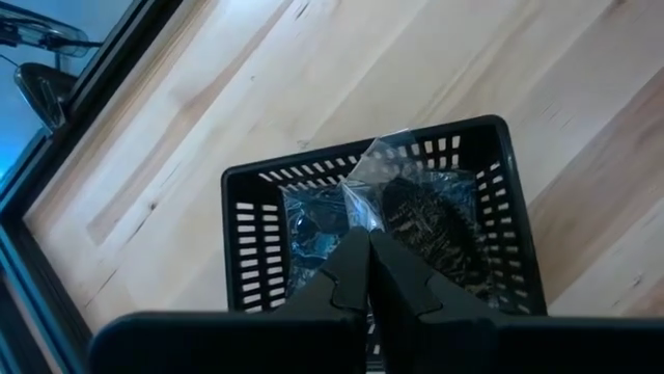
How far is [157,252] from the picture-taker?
27.0 centimetres

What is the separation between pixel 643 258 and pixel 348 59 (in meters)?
0.212

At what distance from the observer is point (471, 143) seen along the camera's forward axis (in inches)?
6.70

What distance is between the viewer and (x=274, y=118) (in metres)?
0.253

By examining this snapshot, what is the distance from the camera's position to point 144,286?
0.270m

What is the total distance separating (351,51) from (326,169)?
0.334 feet

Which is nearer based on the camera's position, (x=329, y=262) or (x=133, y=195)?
(x=329, y=262)

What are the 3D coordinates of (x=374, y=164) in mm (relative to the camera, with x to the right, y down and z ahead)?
(18, -11, 152)

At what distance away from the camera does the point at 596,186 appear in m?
0.187

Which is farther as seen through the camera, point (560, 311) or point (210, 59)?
point (210, 59)

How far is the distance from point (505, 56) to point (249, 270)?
20.6 centimetres

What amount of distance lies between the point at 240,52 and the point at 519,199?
0.230 metres

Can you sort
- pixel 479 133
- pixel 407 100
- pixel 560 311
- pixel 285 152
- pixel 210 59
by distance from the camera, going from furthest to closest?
pixel 210 59
pixel 285 152
pixel 407 100
pixel 560 311
pixel 479 133

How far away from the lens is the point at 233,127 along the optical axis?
10.36 inches

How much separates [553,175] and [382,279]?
166 mm

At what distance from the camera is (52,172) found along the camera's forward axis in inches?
12.36

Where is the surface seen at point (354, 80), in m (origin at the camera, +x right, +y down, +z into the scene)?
(0.014, -0.078, 0.238)

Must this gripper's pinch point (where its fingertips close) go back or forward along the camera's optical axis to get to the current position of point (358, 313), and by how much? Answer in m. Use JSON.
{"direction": "back", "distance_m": 0.052}

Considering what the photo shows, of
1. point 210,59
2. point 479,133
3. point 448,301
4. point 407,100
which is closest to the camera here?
point 448,301

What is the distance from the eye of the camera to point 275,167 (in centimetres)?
19.2

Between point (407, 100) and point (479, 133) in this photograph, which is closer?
point (479, 133)

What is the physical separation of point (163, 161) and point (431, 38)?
0.749 feet

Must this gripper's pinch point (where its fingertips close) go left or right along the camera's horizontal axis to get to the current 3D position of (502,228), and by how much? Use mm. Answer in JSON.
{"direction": "right", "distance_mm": 71}

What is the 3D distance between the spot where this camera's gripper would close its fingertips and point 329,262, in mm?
33

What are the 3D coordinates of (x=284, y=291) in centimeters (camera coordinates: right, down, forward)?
(-3.2, 6.7, 22.1)

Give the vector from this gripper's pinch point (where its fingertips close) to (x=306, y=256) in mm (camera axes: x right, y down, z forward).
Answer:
(-28, 24, 110)

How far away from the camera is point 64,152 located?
0.310 m
